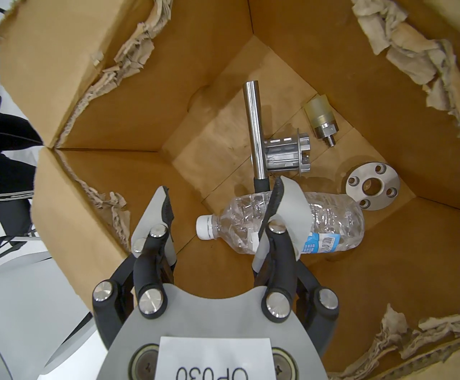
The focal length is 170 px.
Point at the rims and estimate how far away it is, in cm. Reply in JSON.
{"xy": [353, 191], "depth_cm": 19.7}
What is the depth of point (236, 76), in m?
0.241
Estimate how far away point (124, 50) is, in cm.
12.4
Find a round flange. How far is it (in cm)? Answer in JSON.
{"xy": [373, 185], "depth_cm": 19.8}
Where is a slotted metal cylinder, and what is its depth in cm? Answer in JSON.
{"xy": [285, 154], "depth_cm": 19.8}
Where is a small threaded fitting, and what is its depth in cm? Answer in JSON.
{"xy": [321, 117], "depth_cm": 19.8}
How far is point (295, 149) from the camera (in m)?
0.194
